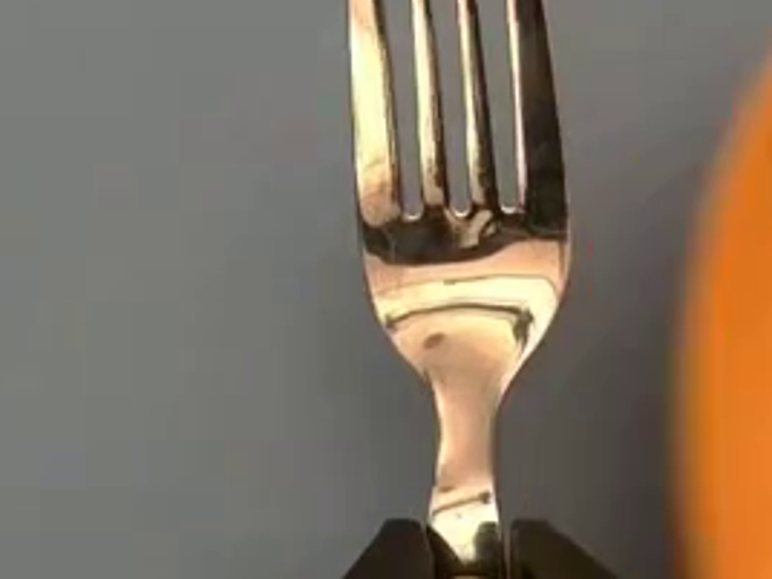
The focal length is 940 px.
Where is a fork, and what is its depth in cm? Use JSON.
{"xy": [462, 257], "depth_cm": 11.1}
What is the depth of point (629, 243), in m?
0.165
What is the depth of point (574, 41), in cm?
17.8
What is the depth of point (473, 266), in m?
0.111
